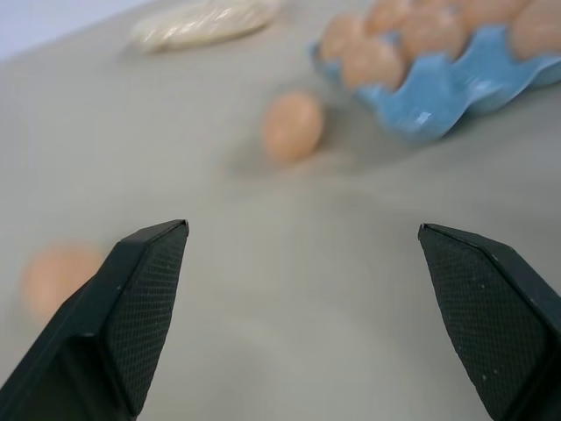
How far is the spot at (x=472, y=341) from me, looking through this camera?
Options: 4.4 inches | 6.4 inches | 9.4 inches | 3.0 inches
3.0 inches
What's the camera depth reading for the spot at (x=521, y=82)?
Options: 8.2 inches | 1.1 inches | 4.2 inches | 2.2 inches
8.2 inches
Find the distance between the spot at (x=461, y=305) and the camera.
Options: 2.2 inches | 3.2 inches
3.2 inches
What's the length of the vector from the spot at (x=461, y=305) to the spot at (x=515, y=395)?
Options: 0.4 inches | 0.8 inches
0.8 inches
does the camera sit more than 5 inches from the spot at (x=131, y=337)
Options: No | Yes
No
Tell me the distance between the spot at (x=474, y=348) and the spot at (x=521, y=82).
Options: 4.1 inches | 8.0 inches
8.0 inches
Is the spot at (x=515, y=395) more distant from the camera than 1.1 inches?
Options: Yes | No
Yes
How much distance separates the camera from the spot at (x=474, y=348)?
Options: 1.4 inches | 2.9 inches
2.9 inches
